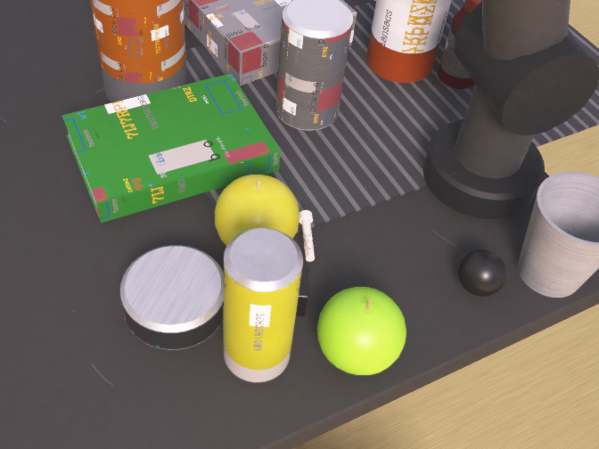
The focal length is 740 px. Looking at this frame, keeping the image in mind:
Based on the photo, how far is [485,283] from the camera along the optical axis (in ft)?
2.03

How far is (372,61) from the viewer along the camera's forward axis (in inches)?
32.42

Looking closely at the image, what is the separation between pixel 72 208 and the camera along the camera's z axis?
0.67 meters

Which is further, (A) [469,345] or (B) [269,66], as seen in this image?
(B) [269,66]

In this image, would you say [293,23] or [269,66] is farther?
[269,66]

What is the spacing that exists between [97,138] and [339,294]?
0.29 meters

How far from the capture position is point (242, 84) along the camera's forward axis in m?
0.80

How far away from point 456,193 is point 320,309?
17.3cm

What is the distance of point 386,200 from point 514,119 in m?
0.15

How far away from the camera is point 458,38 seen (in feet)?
2.08

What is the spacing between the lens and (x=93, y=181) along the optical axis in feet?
2.15

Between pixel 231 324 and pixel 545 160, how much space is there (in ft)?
4.47

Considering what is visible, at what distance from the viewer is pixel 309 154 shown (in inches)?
29.04

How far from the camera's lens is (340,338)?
1.798ft

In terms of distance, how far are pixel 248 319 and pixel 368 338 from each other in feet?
0.32

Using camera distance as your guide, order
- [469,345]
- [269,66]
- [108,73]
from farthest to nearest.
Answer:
[269,66]
[108,73]
[469,345]

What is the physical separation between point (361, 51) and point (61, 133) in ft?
1.15

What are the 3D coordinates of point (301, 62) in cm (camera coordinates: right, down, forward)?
(0.2, -15.1, 69.1)

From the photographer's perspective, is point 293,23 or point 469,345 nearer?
point 469,345

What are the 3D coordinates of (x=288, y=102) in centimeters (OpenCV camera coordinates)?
(-1.1, -12.2, 73.5)

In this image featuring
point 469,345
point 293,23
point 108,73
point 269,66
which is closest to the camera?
point 469,345

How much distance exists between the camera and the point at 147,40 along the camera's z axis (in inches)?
27.13

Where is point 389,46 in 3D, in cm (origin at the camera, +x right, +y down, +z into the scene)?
(9.6, -18.9, 79.0)
